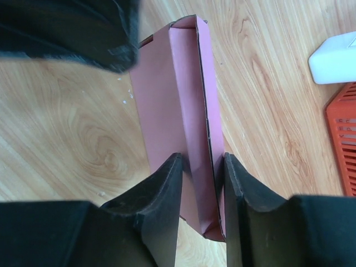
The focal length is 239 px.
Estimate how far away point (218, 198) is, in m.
0.14
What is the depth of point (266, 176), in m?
0.31
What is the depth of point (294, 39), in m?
0.32
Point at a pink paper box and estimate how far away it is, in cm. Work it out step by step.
Location: (179, 100)
Opposite edges: (165, 25), (194, 229)
Size in the image = √((194 - 165)² + (229 - 25)²) = 206 px
Actual size ≈ 11.9 cm
Depth = focal length × actual size / size in the image = 239 × 11.9 / 206 = 13.8 cm
